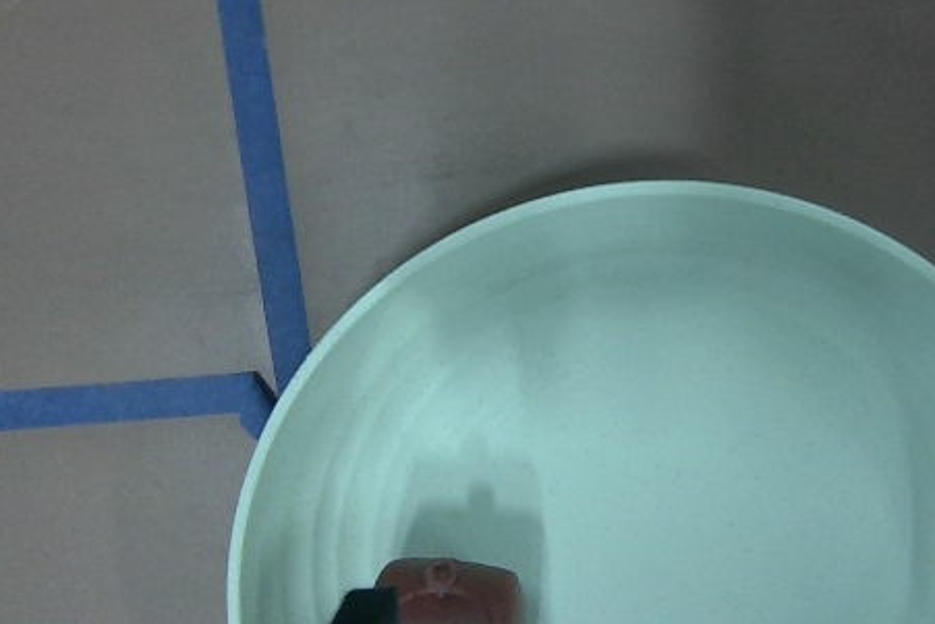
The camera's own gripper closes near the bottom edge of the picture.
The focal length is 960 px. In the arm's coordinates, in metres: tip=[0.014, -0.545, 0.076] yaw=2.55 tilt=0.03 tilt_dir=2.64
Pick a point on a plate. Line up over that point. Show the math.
Plate: pixel (755, 452)
Going straight down, the gripper lands at: (655, 464)
Gap right in the image ≈ 0.024 m
Gap up in the image ≈ 0.002 m
Image right, in the arm's axes = (cos(yaw), sin(yaw)) = (cos(2.55), sin(2.55)) = (-0.830, 0.558)
Image up, in the arm's axes = (-sin(yaw), cos(yaw)) = (-0.558, -0.830)
Move = gap right × image right + gap up × image up = 0.024 × (-0.830, 0.558) + 0.002 × (-0.558, -0.830) = (-0.021, 0.012) m
Goal = tip + move = (0.014, -0.545) + (-0.021, 0.012) = (-0.007, -0.533) m
Distance to move = √((-0.021)² + 0.012²) = 0.024 m
Already lined up (within 0.02 m)? 0.024 ≥ 0.02, so no
